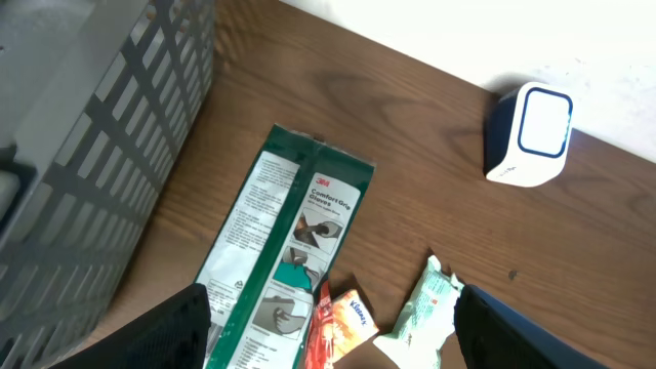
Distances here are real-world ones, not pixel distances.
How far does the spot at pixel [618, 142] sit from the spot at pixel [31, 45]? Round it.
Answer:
83 centimeters
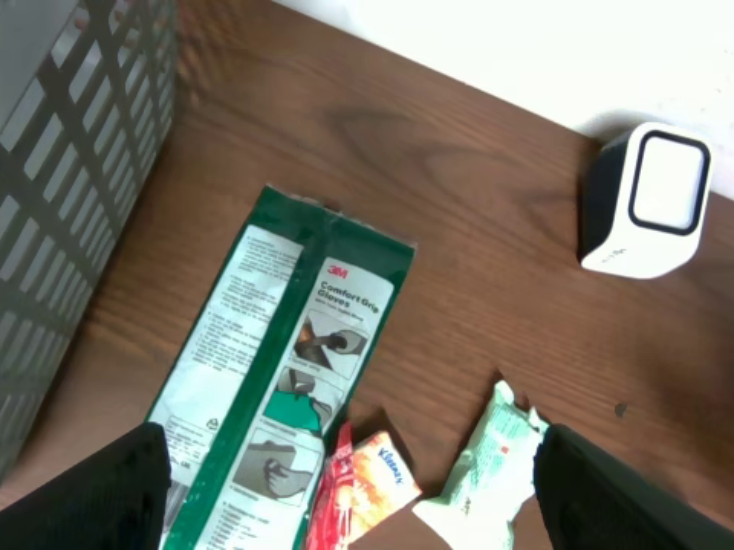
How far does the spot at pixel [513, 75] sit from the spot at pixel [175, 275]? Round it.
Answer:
37 centimeters
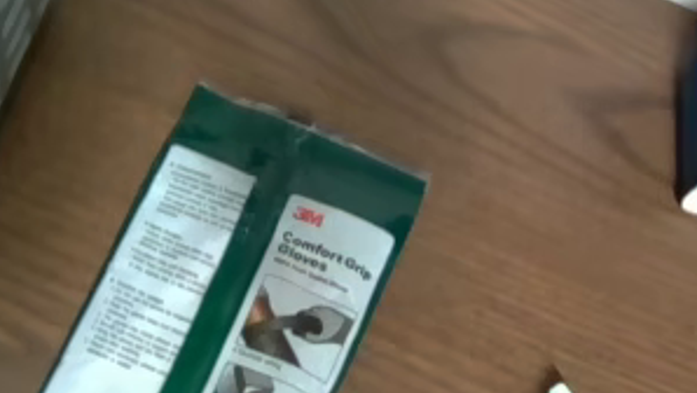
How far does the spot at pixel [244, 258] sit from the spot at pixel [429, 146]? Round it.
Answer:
14 centimeters
